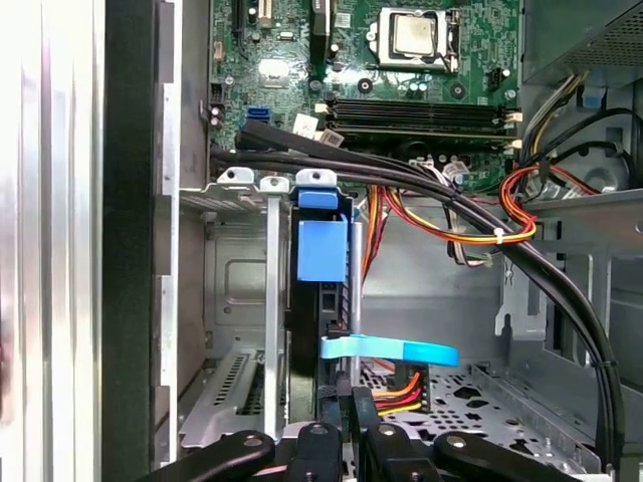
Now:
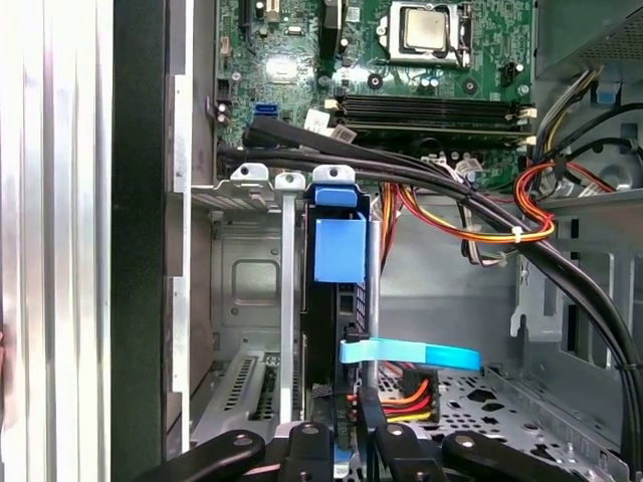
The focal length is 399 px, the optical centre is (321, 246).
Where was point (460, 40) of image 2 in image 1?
[448, 46]
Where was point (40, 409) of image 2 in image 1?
[37, 405]
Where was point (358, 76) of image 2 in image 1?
[348, 81]
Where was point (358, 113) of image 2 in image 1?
[348, 117]
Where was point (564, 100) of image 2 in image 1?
[549, 105]
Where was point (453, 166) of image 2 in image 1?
[441, 168]
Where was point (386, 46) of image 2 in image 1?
[376, 52]
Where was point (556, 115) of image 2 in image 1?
[541, 119]
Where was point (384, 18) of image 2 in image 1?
[374, 24]
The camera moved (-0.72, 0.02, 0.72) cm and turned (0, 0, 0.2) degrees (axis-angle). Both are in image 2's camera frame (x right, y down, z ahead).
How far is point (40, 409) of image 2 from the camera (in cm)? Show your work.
Same point in image 1: (37, 405)
Lens distortion: small
Without the rotation = (37, 405) rotated by (0, 0, -0.2) degrees = (38, 406)
Parallax in y = 406 − 409 = -3 px, too small to triangulate
Estimated depth ≈ 31.5 cm
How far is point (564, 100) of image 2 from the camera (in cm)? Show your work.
Same point in image 1: (549, 105)
Lens distortion: small
Without the rotation = (549, 105) rotated by (0, 0, -0.2) degrees = (549, 104)
Parallax in x = 549 − 564 = -15 px
Pixels from centre = 549 − 321 = 228 px
Depth = (focal length × move right − pixels from centre × move ahead) ÷ parallax = (399 × (-0.72) − 228 × 0.72) ÷ (-15) = (-287.28 − 164.16) ÷ (-15) = -451.44 ÷ (-15) = 30.1 cm
